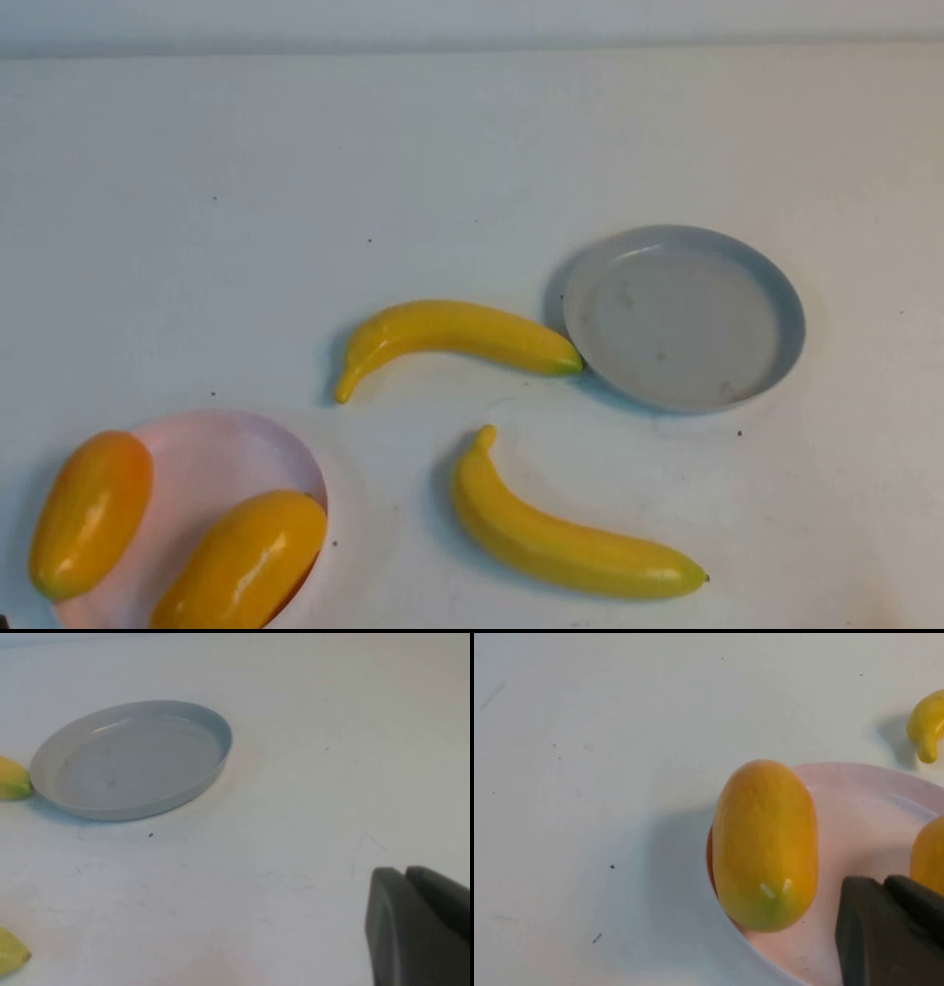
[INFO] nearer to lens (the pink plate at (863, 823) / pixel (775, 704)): The pink plate at (863, 823).
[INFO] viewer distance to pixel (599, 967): 230 mm.
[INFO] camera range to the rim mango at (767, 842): 196 mm.
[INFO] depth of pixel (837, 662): 501 mm.
